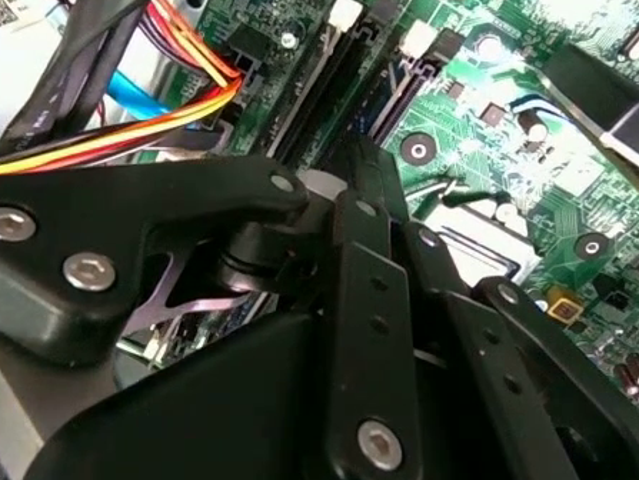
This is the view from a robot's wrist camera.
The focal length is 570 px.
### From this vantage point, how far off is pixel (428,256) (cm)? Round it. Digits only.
12

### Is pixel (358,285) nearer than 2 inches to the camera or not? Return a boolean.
False

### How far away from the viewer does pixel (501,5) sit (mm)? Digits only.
159

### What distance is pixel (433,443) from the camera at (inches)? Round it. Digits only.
3

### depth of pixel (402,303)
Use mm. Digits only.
92

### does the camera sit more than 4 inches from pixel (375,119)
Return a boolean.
True

